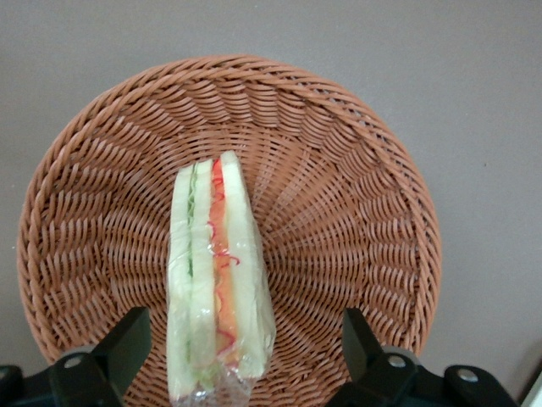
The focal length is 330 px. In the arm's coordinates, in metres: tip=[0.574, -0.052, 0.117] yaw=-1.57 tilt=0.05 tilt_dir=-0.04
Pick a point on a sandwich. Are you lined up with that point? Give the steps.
Sandwich: at (218, 280)
Going straight down, the gripper lands at: (250, 305)
Gap right in the picture ≈ -0.017 m
Gap up in the picture ≈ 0.011 m
Picture right, in the arm's axes = (cos(yaw), sin(yaw)) = (cos(-1.57), sin(-1.57)) = (0.001, -1.000)
Picture up, in the arm's axes = (-sin(yaw), cos(yaw)) = (1.000, 0.001)
Move = gap right · picture right + gap up · picture up = -0.017 · (0.001, -1.000) + 0.011 · (1.000, 0.001) = (0.011, 0.017) m
Goal = tip + move = (0.574, -0.052) + (0.011, 0.017) = (0.585, -0.035) m
Distance to move = √(0.011² + 0.017²) = 0.02025 m
Lined up (within 0.02 m)? 0.02025 ≥ 0.02, so no
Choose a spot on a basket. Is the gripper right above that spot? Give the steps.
Basket: at (339, 170)
Going straight down, the gripper lands at: (250, 305)
Gap right in the picture ≈ 0.066 m
Gap up in the picture ≈ 0.070 m
Picture right, in the arm's axes = (cos(yaw), sin(yaw)) = (cos(-1.57), sin(-1.57)) = (0.001, -1.000)
Picture up, in the arm's axes = (-sin(yaw), cos(yaw)) = (1.000, 0.001)
Move = gap right · picture right + gap up · picture up = 0.066 · (0.001, -1.000) + 0.070 · (1.000, 0.001) = (0.070, -0.066) m
Goal = tip + move = (0.574, -0.052) + (0.070, -0.066) = (0.644, -0.118) m
Distance to move = √(0.070² + (-0.066)²) = 0.096 m
Lined up (within 0.02 m)? 0.096 ≥ 0.02, so no
